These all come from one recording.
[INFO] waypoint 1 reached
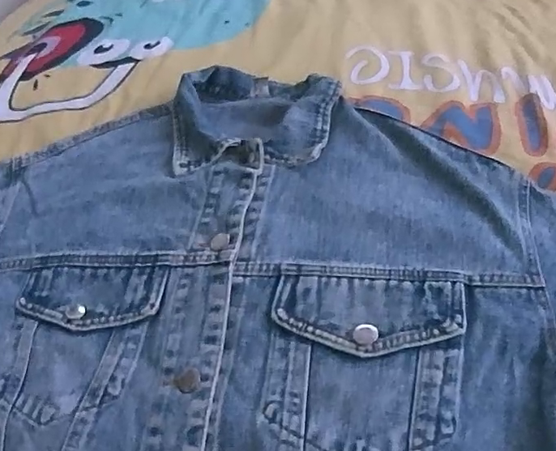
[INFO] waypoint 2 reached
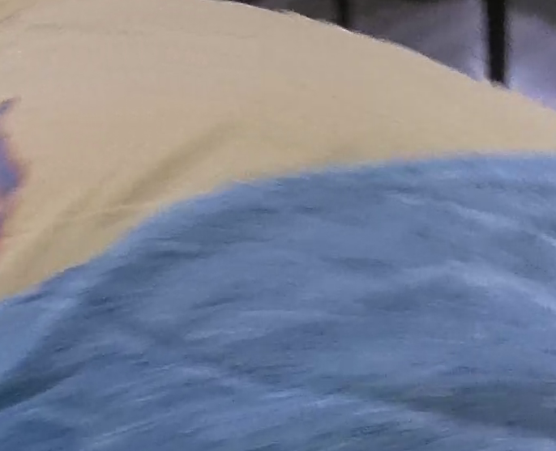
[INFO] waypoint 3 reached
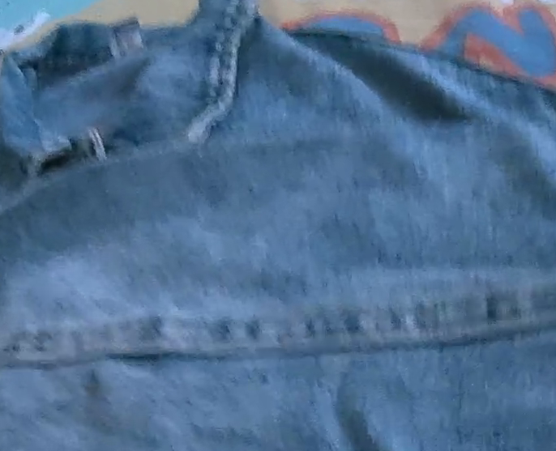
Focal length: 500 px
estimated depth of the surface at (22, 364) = 16.1 centimetres
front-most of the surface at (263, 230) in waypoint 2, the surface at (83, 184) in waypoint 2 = the surface at (263, 230) in waypoint 2
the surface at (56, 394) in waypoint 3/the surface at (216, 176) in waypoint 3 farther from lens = the surface at (216, 176) in waypoint 3
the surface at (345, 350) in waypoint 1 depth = 31.4 centimetres
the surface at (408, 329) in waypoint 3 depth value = 13.5 centimetres
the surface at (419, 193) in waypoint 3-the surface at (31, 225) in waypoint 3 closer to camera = the surface at (419, 193) in waypoint 3
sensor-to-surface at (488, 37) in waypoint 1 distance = 68.6 centimetres
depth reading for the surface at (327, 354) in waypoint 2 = 16.1 centimetres
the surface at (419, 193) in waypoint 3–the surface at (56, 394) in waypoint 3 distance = 14.2 centimetres
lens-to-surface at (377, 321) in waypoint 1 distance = 32.5 centimetres
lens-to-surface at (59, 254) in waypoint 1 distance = 40.5 centimetres
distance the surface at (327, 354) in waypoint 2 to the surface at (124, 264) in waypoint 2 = 10.9 centimetres
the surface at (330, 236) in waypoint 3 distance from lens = 16.5 centimetres
